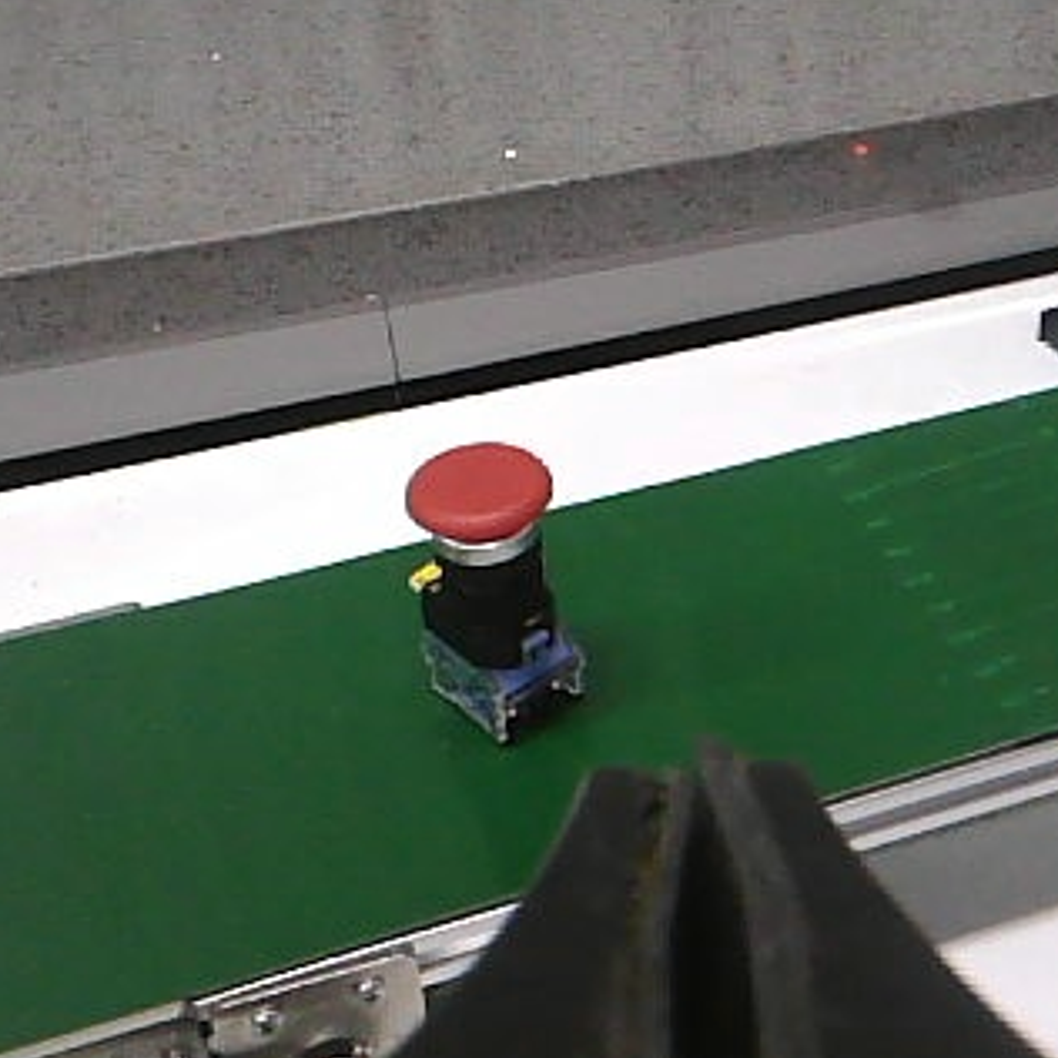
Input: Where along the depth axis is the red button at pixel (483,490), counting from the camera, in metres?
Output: The depth is 0.417 metres.
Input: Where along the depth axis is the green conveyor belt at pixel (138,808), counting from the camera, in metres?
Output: The depth is 0.437 metres.
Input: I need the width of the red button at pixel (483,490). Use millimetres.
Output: It measures about 37 millimetres.
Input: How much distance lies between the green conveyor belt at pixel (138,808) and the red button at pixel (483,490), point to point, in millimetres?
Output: Approximately 127 millimetres.
